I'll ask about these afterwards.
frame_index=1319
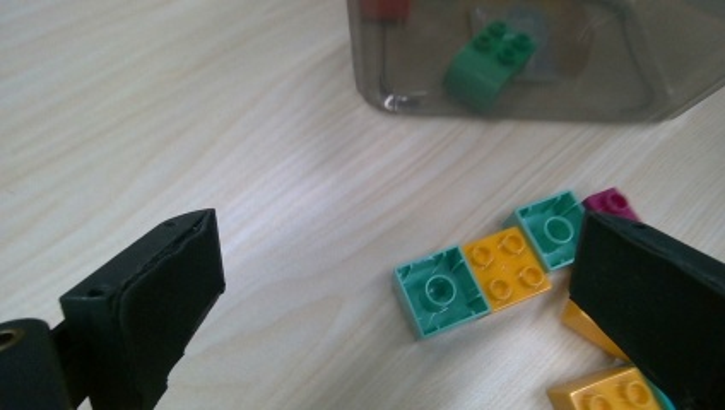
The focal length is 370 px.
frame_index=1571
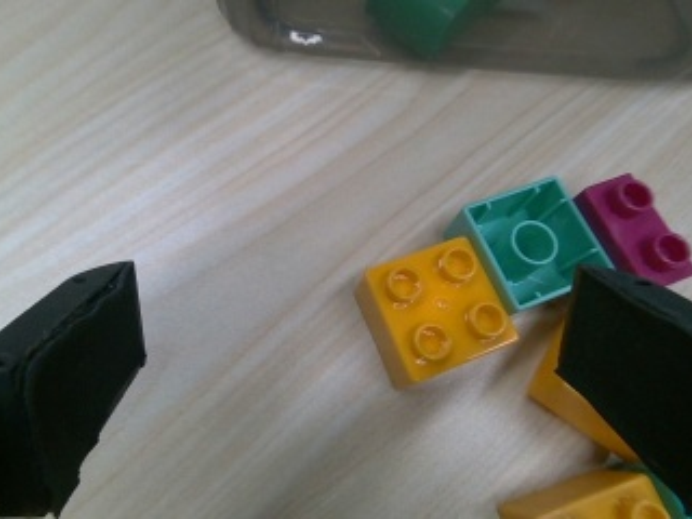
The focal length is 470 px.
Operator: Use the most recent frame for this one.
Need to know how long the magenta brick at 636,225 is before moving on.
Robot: 0.032 m.
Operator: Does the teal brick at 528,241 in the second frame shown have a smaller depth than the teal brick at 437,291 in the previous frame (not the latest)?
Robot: Yes.
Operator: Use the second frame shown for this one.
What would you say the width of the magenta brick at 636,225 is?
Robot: 0.017 m.
